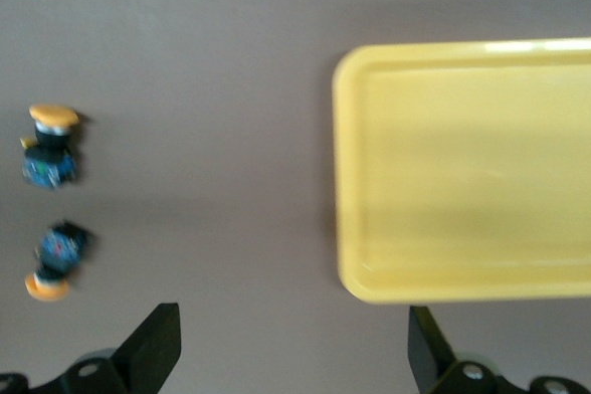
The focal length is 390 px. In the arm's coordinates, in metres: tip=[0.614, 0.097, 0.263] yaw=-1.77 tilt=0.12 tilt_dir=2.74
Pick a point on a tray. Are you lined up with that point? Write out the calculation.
Tray: pixel (493, 172)
Where the gripper would land: (317, 172)
Offset right in the image ≈ 0.184 m
Offset up in the image ≈ -0.002 m
Image right, in the arm's axes = (cos(yaw), sin(yaw)) = (cos(-1.77), sin(-1.77)) = (-0.198, -0.980)
Image up, in the arm's axes = (-sin(yaw), cos(yaw)) = (0.980, -0.198)
Move = offset right · image right + offset up · image up = 0.184 · (-0.198, -0.980) + (-0.002) · (0.980, -0.198) = (-0.038, -0.180) m
Target = tip + move = (0.614, 0.097) + (-0.038, -0.180) = (0.576, -0.083) m
Length of the move = √((-0.038)² + (-0.180)²) = 0.184 m
Lined up (within 0.02 m)? 0.184 ≥ 0.02, so no
